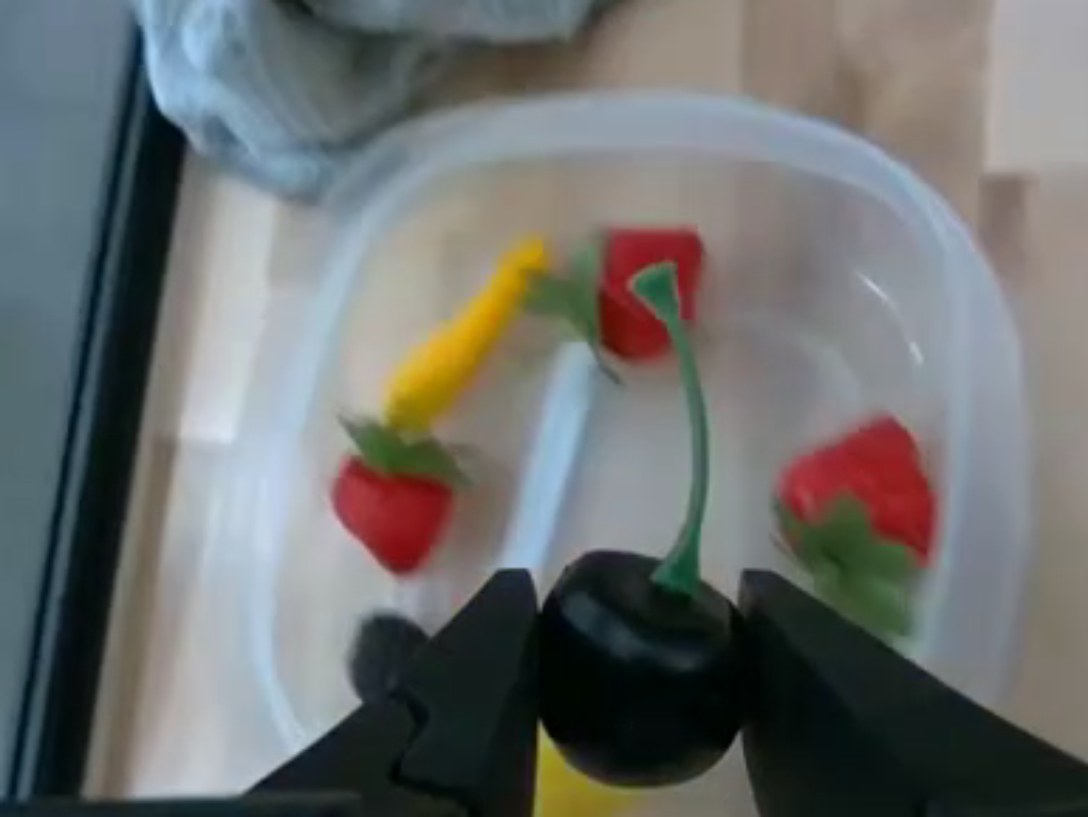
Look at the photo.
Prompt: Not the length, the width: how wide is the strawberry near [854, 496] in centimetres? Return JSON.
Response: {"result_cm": 2.9}

